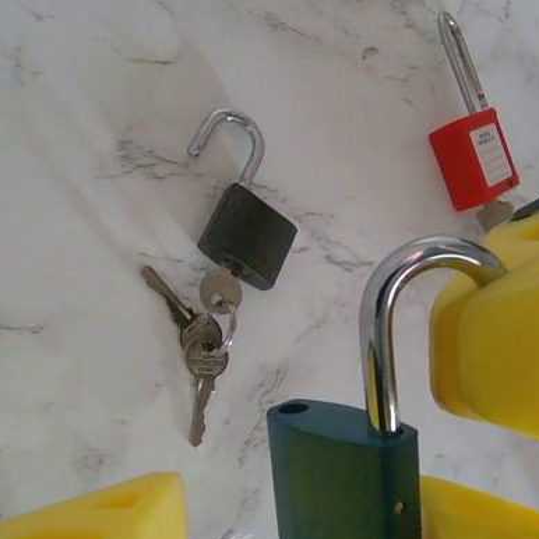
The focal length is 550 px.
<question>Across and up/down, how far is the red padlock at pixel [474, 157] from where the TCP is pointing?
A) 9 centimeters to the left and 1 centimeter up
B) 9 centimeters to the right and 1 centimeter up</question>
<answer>B) 9 centimeters to the right and 1 centimeter up</answer>
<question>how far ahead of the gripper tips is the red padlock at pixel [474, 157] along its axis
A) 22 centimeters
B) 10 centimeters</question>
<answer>A) 22 centimeters</answer>
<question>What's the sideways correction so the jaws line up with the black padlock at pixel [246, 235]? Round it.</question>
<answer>2 centimeters to the left.</answer>
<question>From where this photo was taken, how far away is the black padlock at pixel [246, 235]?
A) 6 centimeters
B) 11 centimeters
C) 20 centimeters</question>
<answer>C) 20 centimeters</answer>
